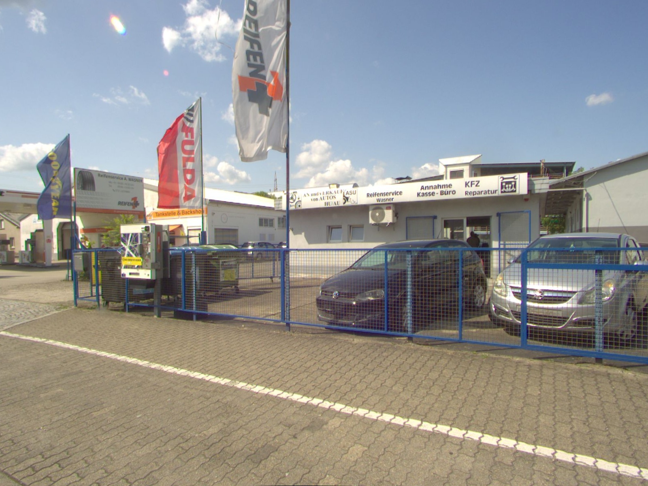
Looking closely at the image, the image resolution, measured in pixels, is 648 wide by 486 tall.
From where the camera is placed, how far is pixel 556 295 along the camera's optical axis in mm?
5302

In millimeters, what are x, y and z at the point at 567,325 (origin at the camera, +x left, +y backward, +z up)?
(-3039, -5150, -997)

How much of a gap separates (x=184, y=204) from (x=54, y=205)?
8.23 metres

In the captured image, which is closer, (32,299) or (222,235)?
(32,299)

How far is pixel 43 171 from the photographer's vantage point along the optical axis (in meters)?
16.3

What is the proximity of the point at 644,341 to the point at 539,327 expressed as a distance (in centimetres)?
166

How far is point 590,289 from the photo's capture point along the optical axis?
512 cm

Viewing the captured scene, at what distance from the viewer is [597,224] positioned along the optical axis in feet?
93.8

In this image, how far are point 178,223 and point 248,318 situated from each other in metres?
25.8

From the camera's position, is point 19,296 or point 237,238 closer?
point 19,296

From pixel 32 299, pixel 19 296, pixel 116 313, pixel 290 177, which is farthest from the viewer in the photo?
pixel 19 296

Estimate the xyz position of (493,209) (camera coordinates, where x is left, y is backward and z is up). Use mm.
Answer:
(-5599, -13580, 1081)

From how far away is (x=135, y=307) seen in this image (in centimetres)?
958

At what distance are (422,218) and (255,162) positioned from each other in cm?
973

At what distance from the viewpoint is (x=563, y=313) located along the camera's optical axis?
5235mm

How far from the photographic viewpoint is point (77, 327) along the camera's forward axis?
264 inches

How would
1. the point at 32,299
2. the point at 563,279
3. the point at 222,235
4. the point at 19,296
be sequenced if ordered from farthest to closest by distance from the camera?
the point at 222,235 > the point at 19,296 > the point at 32,299 > the point at 563,279

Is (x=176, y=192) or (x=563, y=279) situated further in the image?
(x=176, y=192)

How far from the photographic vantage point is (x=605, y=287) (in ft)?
14.4

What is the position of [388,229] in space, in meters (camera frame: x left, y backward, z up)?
(-2.43, -15.26, 0.49)

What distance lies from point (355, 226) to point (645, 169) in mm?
22998

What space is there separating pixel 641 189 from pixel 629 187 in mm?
652

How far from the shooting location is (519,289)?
4802 millimetres
